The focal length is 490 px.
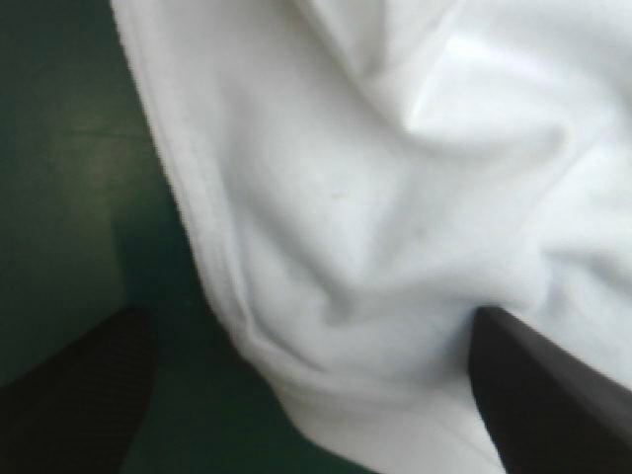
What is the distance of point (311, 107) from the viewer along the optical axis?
10.1cm

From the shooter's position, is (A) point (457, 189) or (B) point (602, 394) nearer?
(B) point (602, 394)

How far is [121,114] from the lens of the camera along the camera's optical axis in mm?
101

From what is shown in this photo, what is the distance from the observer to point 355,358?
11.8 cm

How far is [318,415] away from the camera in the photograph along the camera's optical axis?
0.407 ft

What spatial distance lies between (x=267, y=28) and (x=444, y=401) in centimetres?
9.8

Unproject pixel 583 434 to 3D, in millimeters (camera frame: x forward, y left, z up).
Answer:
(75, -41, -34)

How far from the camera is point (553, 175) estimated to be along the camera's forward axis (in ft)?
0.34

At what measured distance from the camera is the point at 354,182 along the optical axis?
0.11 meters

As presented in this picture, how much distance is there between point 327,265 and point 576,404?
5.3cm

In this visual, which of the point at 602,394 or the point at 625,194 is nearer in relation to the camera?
the point at 602,394

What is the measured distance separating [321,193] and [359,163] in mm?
10

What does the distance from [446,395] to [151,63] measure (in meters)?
0.10

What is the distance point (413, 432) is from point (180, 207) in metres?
0.08

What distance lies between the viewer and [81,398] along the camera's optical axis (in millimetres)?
86

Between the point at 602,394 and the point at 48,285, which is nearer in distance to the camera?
the point at 602,394

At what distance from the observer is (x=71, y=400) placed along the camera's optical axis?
83mm

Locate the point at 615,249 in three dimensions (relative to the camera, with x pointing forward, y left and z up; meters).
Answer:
(0.109, -0.067, -0.008)

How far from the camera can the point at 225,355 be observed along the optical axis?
12.0cm

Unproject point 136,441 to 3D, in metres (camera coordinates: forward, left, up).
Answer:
(0.128, 0.045, -0.060)

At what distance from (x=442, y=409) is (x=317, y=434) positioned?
0.108 ft
